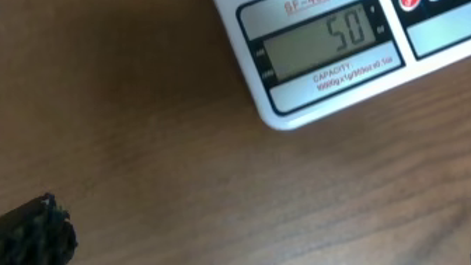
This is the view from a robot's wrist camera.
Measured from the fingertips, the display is 13.5 cm away.
